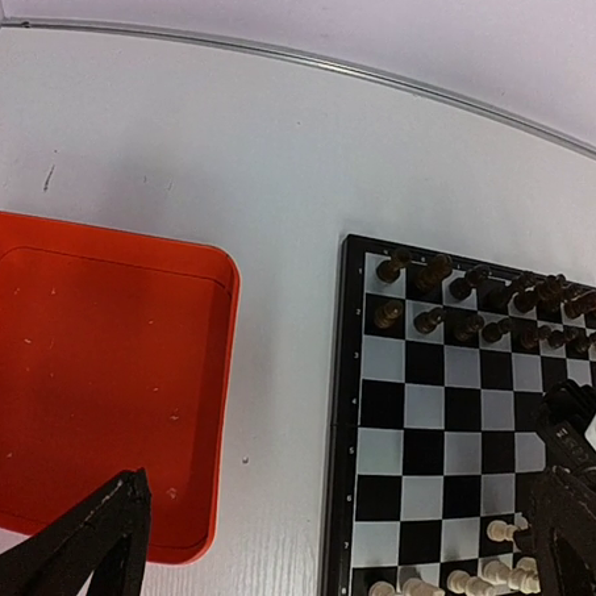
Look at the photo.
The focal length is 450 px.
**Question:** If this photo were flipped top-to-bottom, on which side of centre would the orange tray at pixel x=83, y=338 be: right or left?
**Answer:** left

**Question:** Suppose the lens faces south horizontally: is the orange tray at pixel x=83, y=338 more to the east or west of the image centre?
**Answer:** east

